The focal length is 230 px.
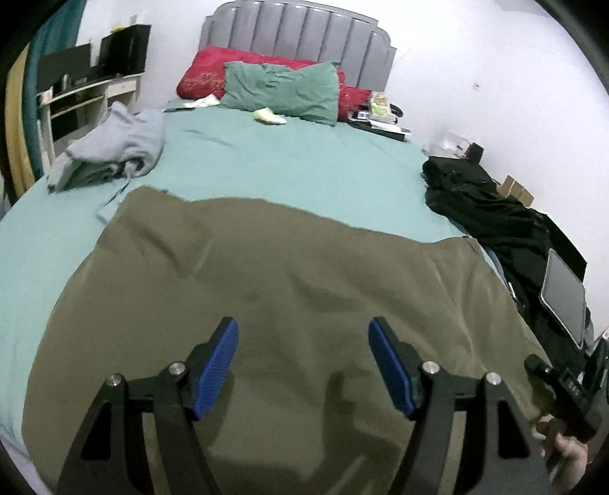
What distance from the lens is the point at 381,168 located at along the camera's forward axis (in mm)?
658

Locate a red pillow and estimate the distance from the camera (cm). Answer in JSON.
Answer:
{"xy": [213, 72], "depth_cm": 98.5}

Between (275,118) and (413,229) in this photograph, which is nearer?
(413,229)

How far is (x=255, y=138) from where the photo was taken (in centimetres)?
63.8

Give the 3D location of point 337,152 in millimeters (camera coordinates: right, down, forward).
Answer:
(110, -330, 670)

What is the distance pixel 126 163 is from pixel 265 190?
0.307 m

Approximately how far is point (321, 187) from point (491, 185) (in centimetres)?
57.9

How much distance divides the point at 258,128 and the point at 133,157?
48.7 cm

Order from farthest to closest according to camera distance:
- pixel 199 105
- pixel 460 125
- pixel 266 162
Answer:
pixel 460 125 → pixel 199 105 → pixel 266 162

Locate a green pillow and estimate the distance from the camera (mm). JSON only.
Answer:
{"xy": [282, 91], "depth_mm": 926}

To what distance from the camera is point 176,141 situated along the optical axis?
1.764 ft

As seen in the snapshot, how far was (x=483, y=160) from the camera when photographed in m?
1.911

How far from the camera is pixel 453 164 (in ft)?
1.961

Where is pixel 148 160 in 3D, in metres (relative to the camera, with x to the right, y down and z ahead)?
(-0.322, -0.206, 0.380)

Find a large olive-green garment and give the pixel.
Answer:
(286, 274)

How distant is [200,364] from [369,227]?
371 millimetres

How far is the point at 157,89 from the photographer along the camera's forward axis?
4.236 feet

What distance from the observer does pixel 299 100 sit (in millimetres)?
929

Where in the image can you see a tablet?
[563,301]

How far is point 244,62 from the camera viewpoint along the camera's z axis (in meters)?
1.010

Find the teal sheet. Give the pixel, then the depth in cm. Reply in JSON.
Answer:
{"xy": [286, 164], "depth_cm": 52.2}

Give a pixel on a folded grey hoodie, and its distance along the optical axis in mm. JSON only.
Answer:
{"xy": [114, 149], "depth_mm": 314}
